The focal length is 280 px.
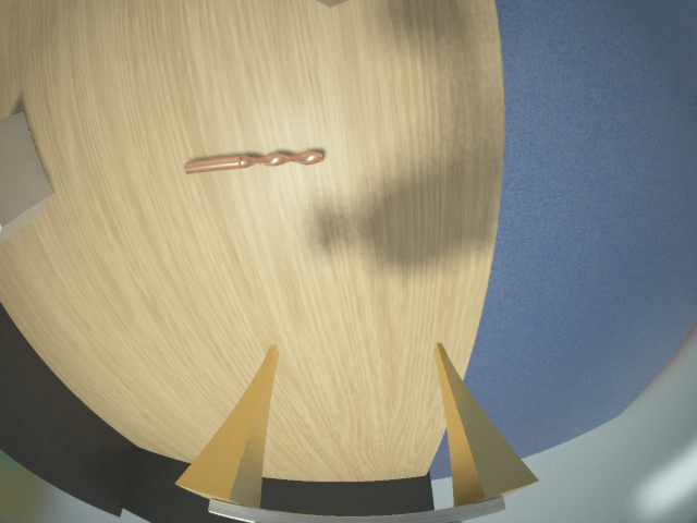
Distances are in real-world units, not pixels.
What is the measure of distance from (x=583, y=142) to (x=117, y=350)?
1.441 metres

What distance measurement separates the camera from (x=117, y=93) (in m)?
0.122

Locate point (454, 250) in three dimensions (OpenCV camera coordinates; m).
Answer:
(0.076, -0.008, 0.190)

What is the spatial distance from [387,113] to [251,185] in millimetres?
94

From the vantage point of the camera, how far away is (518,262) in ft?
3.437

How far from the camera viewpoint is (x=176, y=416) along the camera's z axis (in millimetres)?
377

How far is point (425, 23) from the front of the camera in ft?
0.365

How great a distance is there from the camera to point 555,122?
0.724m

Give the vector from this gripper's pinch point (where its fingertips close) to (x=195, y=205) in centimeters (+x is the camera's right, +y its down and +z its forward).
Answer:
(-11.0, -8.2, 4.2)

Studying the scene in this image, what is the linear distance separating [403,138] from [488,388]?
1947mm

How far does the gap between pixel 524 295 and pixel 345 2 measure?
4.516 ft

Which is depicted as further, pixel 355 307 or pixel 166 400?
pixel 166 400

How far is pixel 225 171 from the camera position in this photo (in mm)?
160

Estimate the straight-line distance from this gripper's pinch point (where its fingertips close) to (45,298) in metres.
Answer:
0.469

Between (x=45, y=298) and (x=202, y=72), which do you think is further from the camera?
(x=45, y=298)

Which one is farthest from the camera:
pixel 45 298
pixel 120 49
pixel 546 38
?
pixel 546 38

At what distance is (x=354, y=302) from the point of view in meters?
0.217

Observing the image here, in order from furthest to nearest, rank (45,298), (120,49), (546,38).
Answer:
(546,38), (45,298), (120,49)

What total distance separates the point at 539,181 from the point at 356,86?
103.3 cm

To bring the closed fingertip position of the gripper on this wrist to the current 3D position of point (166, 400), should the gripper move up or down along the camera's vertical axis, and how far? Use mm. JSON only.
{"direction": "down", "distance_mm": 179}

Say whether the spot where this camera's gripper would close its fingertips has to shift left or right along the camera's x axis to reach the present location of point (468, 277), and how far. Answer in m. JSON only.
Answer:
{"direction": "right", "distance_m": 0.090}

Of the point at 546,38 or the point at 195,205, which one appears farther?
the point at 546,38

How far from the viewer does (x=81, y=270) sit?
206mm

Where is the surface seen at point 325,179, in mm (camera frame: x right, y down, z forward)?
(-14, -50, 164)

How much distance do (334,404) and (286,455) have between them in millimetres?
258

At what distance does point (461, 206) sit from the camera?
172 millimetres

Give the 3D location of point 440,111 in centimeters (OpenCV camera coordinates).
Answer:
(5.3, -8.7, 14.0)
